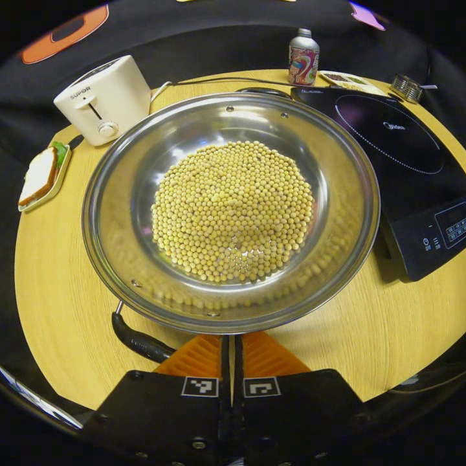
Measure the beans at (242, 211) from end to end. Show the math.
Actual size ≈ 16.1 cm
Edge pixels: (151, 214), (313, 210)
Size in pixels = √((313 − 151)² + (214 − 210)²) = 162 px
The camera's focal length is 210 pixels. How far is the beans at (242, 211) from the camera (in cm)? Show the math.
Depth = focal length × actual size / size in pixels = 210 × 16.1 / 162 = 20.9 cm
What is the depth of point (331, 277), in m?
0.126
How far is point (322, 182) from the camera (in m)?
0.186
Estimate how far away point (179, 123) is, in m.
0.189
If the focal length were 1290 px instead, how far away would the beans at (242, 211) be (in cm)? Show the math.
Depth = focal length × actual size / size in pixels = 1290 × 16.1 / 162 = 128.2 cm
